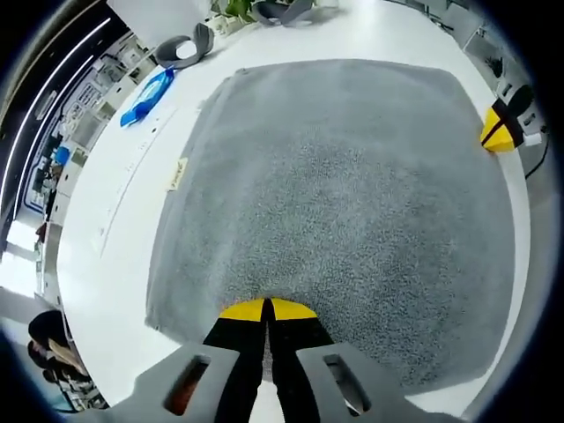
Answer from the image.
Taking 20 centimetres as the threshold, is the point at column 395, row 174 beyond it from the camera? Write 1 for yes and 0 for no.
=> 0
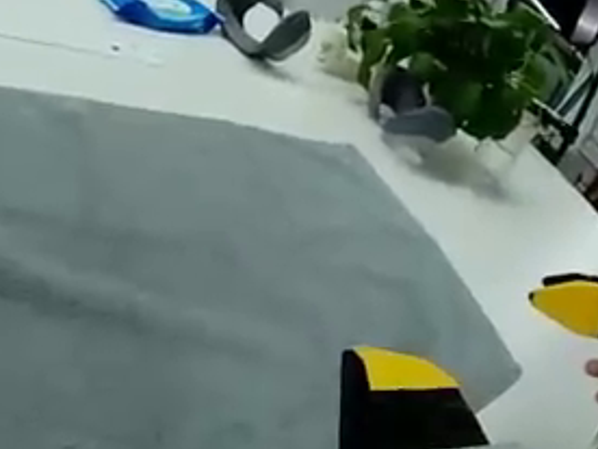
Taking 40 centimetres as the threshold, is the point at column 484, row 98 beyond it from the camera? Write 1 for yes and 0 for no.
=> 1
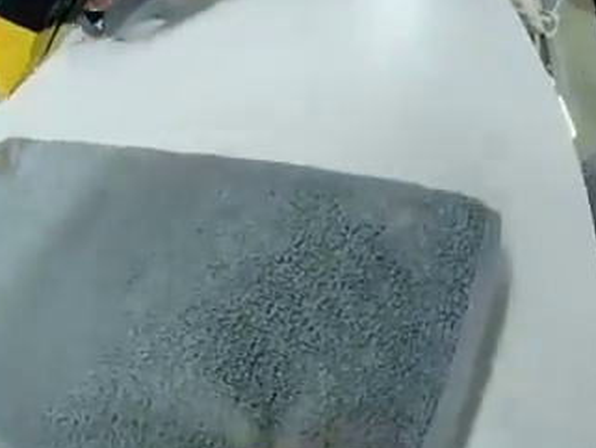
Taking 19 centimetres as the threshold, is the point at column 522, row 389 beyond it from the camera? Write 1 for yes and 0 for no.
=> 0
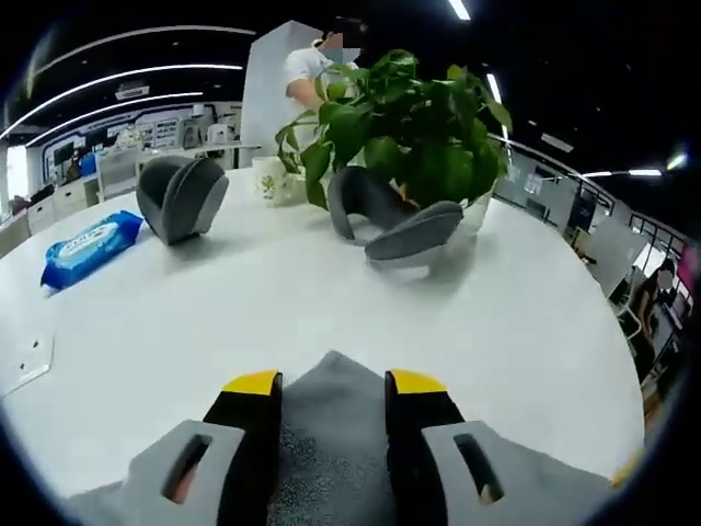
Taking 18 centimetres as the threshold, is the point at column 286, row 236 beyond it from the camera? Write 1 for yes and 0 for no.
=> 1
